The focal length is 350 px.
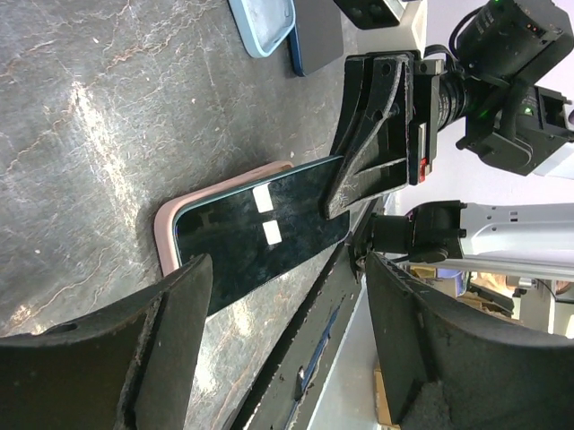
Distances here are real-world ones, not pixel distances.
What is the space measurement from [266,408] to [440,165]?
68.1 cm

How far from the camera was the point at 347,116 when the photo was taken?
0.273 metres

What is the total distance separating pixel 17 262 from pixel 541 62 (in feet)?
1.162

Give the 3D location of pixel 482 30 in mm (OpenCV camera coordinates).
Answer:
(146, -143, 267)

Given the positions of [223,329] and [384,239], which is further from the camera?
[384,239]

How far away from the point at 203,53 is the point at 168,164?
75mm

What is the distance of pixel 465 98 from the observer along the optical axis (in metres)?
0.303

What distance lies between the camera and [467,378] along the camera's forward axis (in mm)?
63

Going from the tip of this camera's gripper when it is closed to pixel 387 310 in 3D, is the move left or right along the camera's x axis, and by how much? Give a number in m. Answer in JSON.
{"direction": "right", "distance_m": 0.033}

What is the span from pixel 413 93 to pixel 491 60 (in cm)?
7.1

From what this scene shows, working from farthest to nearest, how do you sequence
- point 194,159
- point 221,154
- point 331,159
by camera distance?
point 331,159 > point 221,154 > point 194,159

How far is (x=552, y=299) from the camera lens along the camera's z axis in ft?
3.270

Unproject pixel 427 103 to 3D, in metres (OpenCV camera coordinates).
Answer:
(0.100, -0.084, 0.260)

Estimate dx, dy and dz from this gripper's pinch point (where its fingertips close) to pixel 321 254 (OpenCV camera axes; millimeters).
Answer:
(36, 26, 265)

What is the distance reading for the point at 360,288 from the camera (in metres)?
0.564

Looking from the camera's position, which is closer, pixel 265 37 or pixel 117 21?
pixel 117 21

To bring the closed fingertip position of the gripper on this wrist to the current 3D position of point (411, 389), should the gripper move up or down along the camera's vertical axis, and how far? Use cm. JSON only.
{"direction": "down", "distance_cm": 2.8}

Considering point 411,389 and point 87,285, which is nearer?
point 411,389

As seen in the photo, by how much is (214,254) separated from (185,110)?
8.5 cm

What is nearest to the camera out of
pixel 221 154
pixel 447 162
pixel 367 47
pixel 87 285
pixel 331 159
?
pixel 87 285

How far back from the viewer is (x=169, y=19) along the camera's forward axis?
0.617 ft

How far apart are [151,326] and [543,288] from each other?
1241 millimetres

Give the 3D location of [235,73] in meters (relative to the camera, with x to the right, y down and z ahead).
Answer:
(-0.040, -0.099, 0.244)

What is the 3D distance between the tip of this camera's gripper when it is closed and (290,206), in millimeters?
93

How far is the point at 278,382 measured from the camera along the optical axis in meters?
0.324

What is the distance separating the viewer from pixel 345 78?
27.6 centimetres

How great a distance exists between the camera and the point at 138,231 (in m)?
0.177
